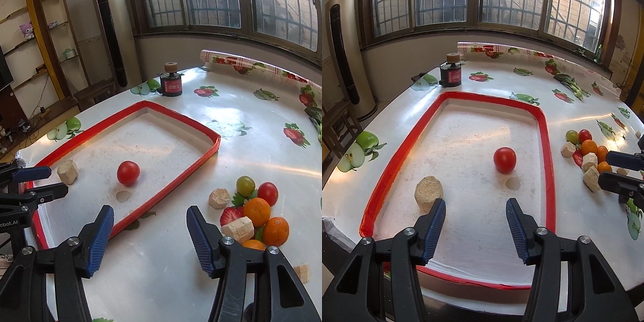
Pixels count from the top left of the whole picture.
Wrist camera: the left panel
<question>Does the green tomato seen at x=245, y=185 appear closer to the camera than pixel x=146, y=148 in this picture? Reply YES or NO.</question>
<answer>YES.</answer>
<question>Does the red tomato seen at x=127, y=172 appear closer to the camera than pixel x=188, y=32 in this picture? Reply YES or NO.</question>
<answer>YES.</answer>
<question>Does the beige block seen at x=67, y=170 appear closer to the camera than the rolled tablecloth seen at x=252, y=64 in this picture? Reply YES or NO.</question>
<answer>YES.</answer>
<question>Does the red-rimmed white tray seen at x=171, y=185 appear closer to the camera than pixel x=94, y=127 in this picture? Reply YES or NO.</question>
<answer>YES.</answer>
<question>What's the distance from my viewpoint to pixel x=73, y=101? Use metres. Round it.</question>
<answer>1.64 metres.</answer>
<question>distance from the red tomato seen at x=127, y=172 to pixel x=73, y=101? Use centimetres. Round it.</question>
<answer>185 centimetres.</answer>
